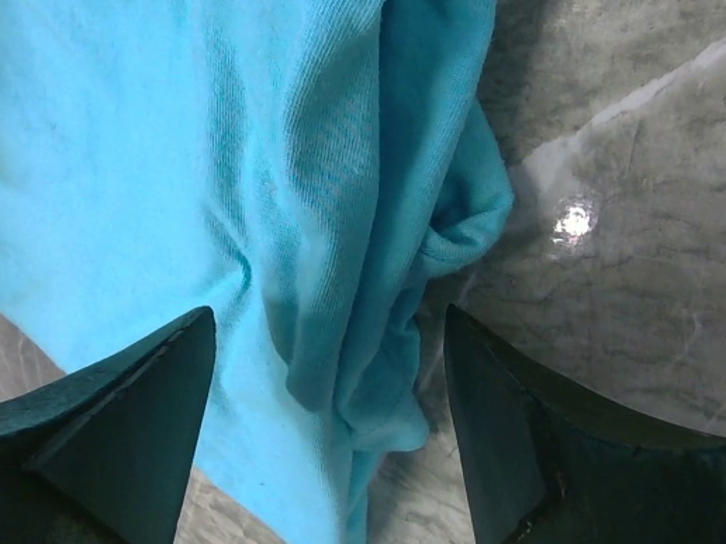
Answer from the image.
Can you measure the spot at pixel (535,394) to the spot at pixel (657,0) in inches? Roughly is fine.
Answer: 3 in
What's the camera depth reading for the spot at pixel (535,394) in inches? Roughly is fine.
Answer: 3 in
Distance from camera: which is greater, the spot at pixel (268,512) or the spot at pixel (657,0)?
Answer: The spot at pixel (268,512)
